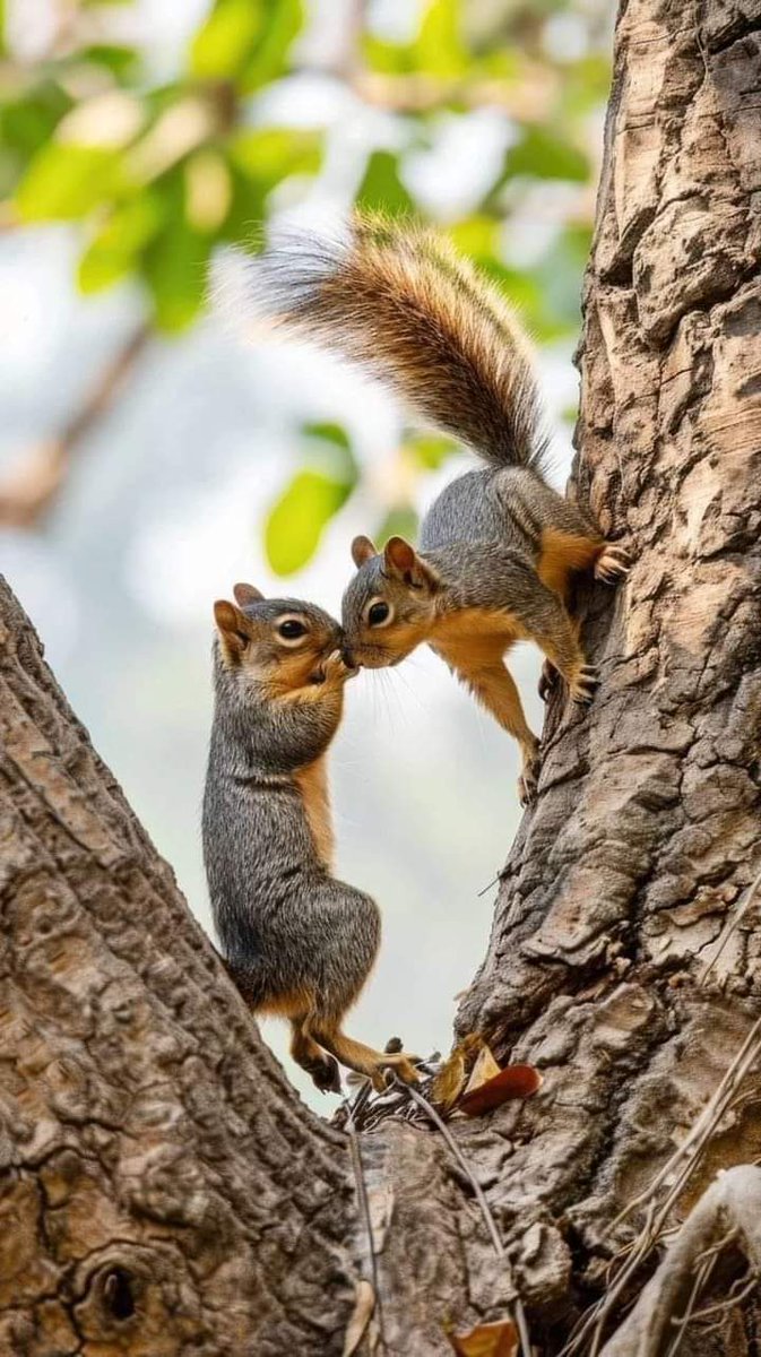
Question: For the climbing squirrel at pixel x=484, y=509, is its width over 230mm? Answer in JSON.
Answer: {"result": false}

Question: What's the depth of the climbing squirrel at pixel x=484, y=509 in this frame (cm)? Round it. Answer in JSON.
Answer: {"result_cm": 111}

